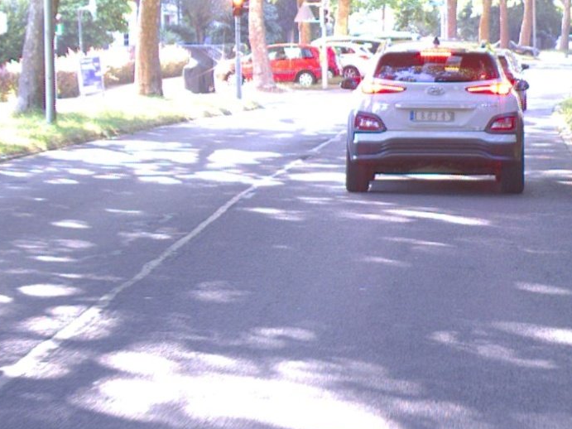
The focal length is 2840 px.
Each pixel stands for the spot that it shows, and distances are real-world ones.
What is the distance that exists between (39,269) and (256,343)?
4525 millimetres

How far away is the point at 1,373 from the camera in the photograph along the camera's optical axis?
12820 millimetres

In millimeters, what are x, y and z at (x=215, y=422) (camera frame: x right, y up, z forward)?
(-272, -806, 11139)

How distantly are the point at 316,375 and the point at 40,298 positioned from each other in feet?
14.3

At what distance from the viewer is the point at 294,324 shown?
49.0 ft

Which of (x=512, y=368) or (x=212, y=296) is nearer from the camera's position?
(x=512, y=368)

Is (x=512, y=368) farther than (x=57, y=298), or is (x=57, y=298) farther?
(x=57, y=298)

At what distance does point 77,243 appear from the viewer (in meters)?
20.8

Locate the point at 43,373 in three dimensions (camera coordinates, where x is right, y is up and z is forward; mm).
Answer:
(-1090, -713, 12897)

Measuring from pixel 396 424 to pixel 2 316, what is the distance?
15.3ft

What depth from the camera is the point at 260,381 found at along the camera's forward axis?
12.5 m

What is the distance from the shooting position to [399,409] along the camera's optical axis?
1159 centimetres

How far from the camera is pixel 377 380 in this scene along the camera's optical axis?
12.5 metres

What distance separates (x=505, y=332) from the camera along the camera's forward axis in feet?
47.6

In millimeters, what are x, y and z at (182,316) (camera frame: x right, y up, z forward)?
(-559, -551, 15456)

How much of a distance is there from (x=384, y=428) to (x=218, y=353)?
2.67 m

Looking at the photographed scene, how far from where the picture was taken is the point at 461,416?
11455 mm

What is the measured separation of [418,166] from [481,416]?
56.1 feet

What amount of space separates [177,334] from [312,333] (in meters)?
0.70

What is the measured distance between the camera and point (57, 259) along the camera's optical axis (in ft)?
62.9
